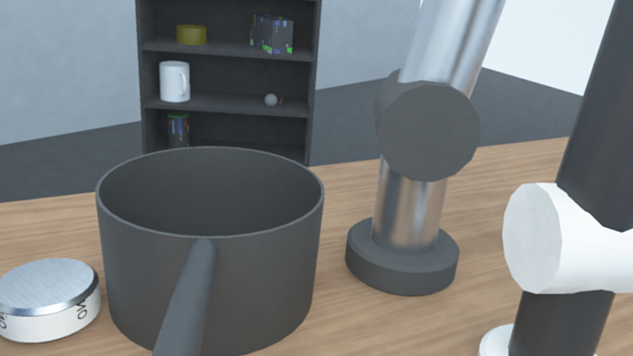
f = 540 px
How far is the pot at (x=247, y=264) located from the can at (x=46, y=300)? The distance is about 17.4 cm.
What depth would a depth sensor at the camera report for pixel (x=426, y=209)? 53.2 cm, roughly.
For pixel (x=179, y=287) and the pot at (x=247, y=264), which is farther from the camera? The more distant is the pot at (x=247, y=264).
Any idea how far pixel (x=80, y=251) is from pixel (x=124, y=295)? ~17.0 cm
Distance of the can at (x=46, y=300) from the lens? I'd estimate 43.7 cm.
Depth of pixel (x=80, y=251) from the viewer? I'd estimate 57.5 cm.
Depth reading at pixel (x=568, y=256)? It's about 33.3 cm away.
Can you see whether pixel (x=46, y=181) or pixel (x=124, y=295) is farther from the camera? Pixel (x=46, y=181).
